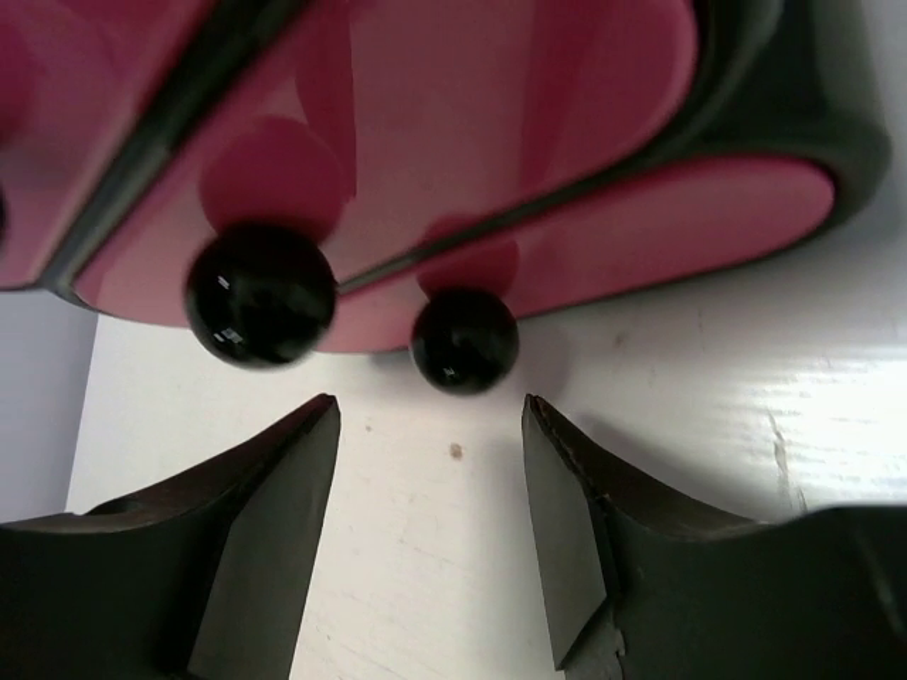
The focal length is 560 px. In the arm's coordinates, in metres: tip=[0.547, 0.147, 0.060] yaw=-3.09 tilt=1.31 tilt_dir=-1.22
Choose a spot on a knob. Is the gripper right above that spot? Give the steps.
Knob: pixel (260, 286)
Going straight down, the gripper lands at: (430, 410)
Offset right in the picture ≈ 0.014 m (measured parallel to the ground, though from here the point appears left of the landing spot)
Offset up in the picture ≈ 0.014 m
Picture right, in the arm's axes = (cos(yaw), sin(yaw)) = (cos(-3.09), sin(-3.09)) = (-0.999, -0.052)
Picture up, in the arm's axes = (-sin(yaw), cos(yaw)) = (0.052, -0.999)
Move = offset right × picture right + offset up × picture up = 0.014 × (-0.999, -0.052) + 0.014 × (0.052, -0.999) = (-0.013, -0.015) m
Target = tip + move = (0.547, 0.147) + (-0.013, -0.015) = (0.534, 0.132) m
Distance to move = √((-0.013)² + (-0.015)²) = 0.01985 m
Lined up (within 0.02 m)? 0.01985 < 0.02, so yes
